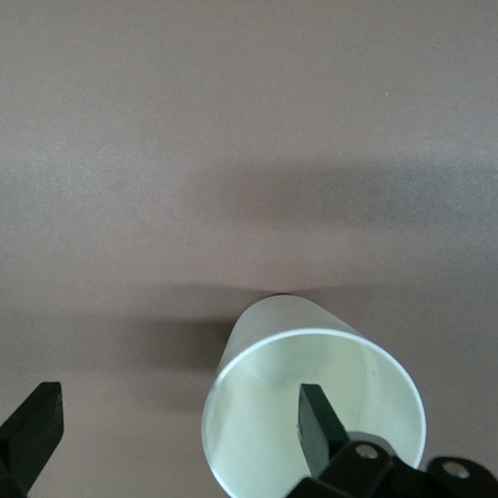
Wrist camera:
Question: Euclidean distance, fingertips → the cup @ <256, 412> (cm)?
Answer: 5.0 centimetres.

